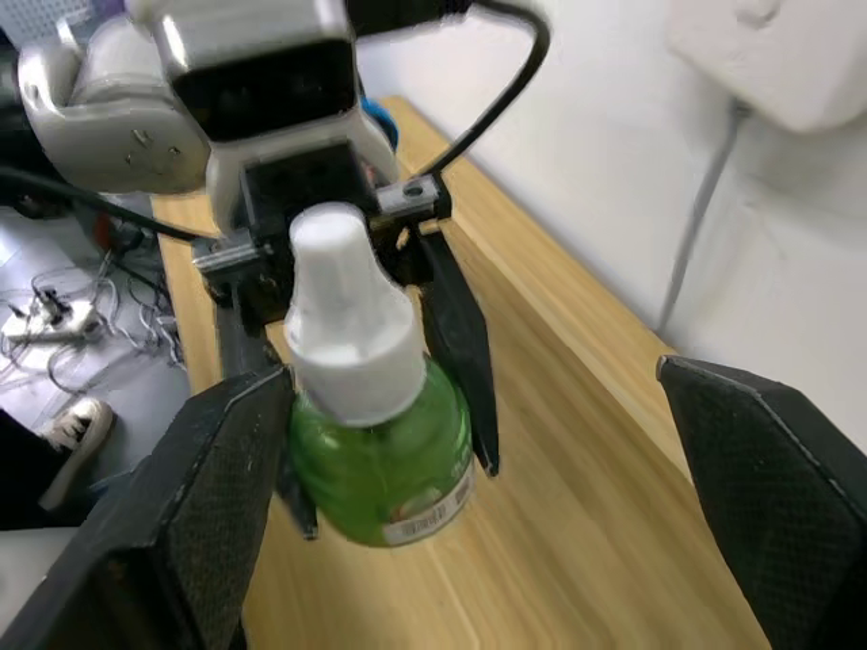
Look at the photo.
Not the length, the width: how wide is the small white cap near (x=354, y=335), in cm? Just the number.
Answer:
2.5
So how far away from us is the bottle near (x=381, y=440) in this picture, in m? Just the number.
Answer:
0.109
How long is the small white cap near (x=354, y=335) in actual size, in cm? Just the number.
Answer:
4.3
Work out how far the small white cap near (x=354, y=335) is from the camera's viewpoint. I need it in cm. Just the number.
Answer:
9.7
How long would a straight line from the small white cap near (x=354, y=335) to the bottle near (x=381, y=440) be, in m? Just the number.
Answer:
0.025
